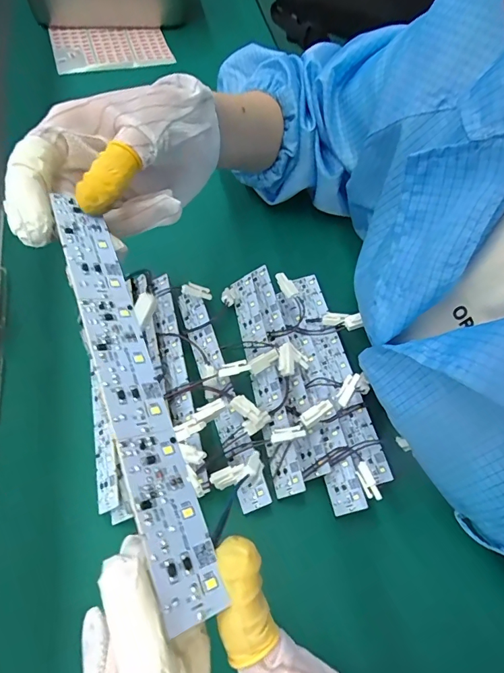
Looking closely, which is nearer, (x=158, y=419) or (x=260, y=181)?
(x=158, y=419)

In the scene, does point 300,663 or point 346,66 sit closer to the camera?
point 300,663

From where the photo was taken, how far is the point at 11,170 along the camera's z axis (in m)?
0.20

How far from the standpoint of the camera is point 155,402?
17.0cm

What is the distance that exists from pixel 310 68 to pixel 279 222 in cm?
14.9

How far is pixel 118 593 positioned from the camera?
5.03 inches

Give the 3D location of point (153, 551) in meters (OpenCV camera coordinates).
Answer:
(-0.032, 0.070, 0.138)

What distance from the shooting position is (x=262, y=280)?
394 mm

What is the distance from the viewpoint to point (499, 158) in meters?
0.21

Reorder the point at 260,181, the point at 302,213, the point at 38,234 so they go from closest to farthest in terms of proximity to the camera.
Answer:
the point at 38,234, the point at 260,181, the point at 302,213

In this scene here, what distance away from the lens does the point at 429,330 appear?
0.874ft

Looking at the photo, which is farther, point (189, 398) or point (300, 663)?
point (189, 398)

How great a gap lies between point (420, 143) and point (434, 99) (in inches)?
1.02

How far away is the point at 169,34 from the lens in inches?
24.68

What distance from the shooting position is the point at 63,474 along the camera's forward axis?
1.252 ft

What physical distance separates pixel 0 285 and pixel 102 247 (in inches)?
9.01

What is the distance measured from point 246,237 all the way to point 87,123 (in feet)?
0.85

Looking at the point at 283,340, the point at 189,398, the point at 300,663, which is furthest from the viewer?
the point at 283,340

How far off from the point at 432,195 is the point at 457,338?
8.9 cm

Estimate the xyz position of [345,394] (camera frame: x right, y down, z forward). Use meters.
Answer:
(0.068, 0.042, 0.307)

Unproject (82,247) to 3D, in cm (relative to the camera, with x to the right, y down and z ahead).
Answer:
(-7.9, -4.2, 19.7)

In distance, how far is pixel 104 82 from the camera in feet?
1.85

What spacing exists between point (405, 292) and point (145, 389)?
0.17 m
